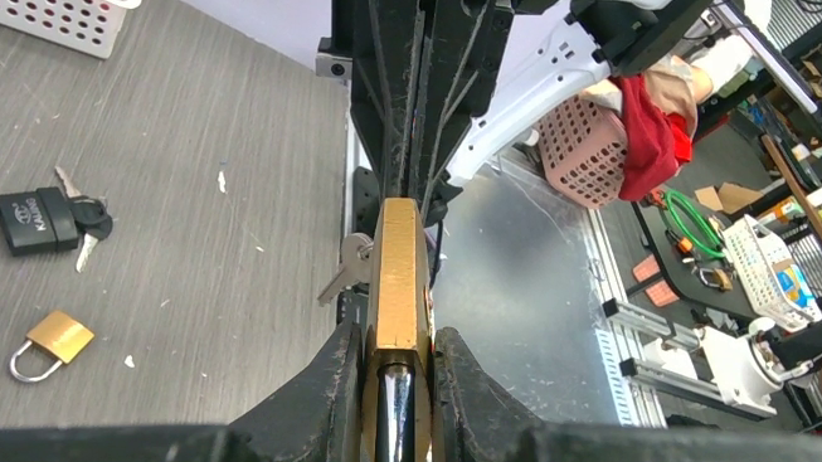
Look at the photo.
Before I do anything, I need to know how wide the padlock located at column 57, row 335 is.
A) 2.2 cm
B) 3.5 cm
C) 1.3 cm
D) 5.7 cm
B)
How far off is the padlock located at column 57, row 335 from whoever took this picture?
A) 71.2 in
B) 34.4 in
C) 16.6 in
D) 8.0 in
C)
